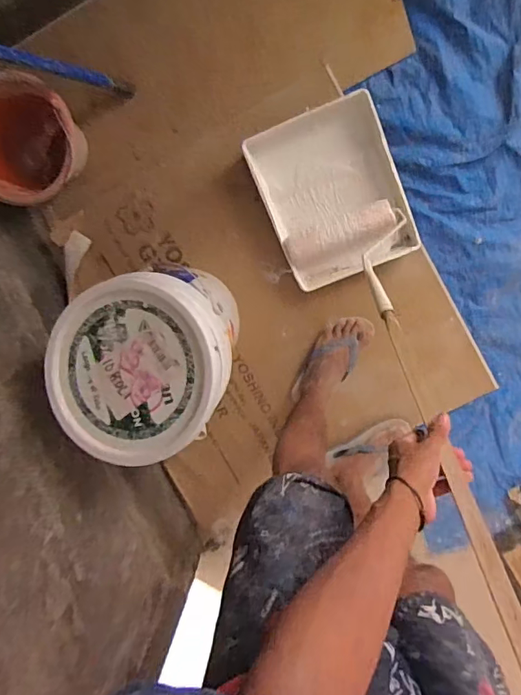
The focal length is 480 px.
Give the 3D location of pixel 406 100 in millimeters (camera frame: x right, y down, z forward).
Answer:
(315, -532, 951)

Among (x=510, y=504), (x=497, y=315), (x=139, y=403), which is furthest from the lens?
(x=510, y=504)

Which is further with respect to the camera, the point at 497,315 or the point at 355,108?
the point at 497,315

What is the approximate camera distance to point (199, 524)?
134.4 cm

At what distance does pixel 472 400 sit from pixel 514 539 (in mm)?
365

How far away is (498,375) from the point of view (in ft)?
3.68

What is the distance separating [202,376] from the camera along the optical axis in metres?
0.78

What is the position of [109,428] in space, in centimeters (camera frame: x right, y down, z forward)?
(-25.1, 12.8, 84.7)

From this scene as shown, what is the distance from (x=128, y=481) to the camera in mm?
1150

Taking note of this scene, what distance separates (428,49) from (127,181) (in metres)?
0.71

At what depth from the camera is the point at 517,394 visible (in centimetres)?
112.3

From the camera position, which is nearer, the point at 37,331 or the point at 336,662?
the point at 336,662

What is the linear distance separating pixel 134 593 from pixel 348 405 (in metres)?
0.59

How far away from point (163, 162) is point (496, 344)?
86.9 cm

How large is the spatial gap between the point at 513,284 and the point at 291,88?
25.99 inches

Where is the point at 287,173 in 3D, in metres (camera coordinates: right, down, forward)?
(0.059, -0.379, 0.990)

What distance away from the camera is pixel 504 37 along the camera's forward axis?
880mm

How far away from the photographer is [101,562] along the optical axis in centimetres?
98.6

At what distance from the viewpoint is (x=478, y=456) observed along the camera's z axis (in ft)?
3.88

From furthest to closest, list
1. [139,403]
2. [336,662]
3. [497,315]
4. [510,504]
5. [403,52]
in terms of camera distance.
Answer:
[510,504] → [497,315] → [403,52] → [139,403] → [336,662]

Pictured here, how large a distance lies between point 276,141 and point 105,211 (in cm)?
42.6

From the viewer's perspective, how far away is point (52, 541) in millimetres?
900

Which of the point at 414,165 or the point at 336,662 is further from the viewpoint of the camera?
the point at 414,165
